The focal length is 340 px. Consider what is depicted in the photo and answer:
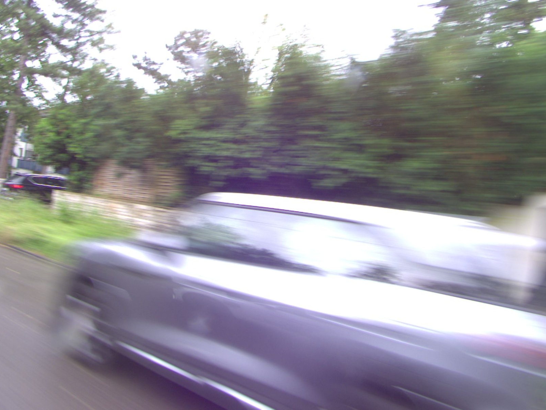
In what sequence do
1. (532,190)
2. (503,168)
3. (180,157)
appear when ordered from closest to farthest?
(503,168), (532,190), (180,157)

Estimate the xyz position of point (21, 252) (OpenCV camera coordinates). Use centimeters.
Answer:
(-559, 101, 735)

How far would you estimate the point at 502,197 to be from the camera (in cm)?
651

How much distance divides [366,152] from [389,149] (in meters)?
0.47

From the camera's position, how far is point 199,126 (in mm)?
9865

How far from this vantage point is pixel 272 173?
8902mm

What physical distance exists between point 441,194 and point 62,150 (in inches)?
571

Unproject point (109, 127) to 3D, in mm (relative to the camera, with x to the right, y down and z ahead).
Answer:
(-5560, -2528, 11365)

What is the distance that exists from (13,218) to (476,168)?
10.6 meters

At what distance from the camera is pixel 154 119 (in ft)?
30.8

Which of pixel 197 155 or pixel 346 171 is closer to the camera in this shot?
pixel 346 171

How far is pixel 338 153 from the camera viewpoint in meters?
7.45

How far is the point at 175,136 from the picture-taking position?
9.67m

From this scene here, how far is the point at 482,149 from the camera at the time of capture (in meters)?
6.36

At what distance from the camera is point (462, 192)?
22.4ft

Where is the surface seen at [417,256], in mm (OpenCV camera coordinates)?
(838, 286, 1967)

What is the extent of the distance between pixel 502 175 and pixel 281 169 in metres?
4.71

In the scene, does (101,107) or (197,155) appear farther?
(101,107)

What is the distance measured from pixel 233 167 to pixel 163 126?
2.46m

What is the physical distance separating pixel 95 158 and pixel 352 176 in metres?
10.9

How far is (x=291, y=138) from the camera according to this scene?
7.79m

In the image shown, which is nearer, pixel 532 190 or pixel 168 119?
pixel 532 190

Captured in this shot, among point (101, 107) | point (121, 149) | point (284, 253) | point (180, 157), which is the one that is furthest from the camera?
point (101, 107)
